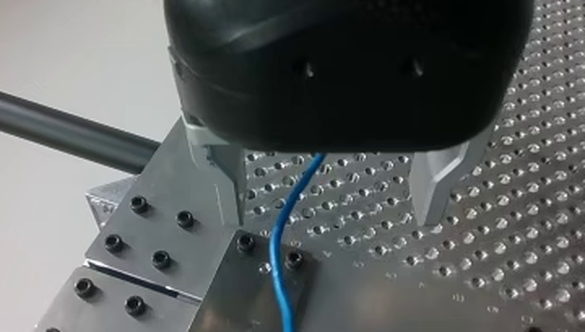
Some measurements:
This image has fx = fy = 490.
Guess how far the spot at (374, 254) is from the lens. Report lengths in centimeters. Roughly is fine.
30 cm.
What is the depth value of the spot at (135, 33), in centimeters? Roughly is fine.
Approximately 153 cm.
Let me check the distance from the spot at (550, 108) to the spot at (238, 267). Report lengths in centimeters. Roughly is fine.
approx 29 cm
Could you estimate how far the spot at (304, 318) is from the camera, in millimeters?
The depth is 273 mm.
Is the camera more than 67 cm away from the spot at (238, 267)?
No
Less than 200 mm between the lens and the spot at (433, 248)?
No
